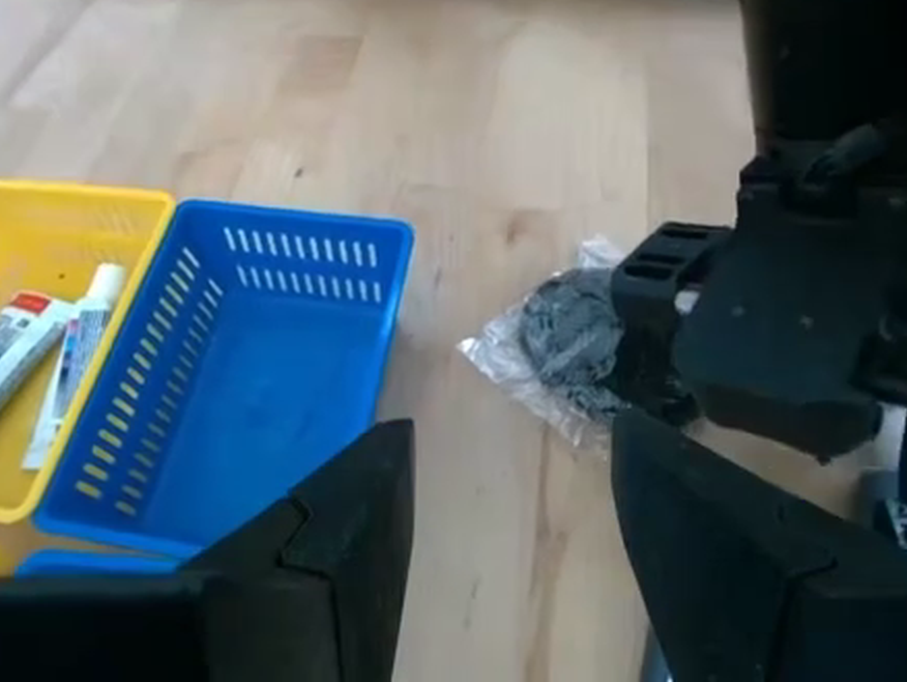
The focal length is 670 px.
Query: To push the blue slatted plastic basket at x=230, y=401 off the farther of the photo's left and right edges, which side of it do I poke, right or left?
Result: left
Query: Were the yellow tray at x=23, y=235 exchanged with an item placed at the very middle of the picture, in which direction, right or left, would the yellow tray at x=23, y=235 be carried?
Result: right
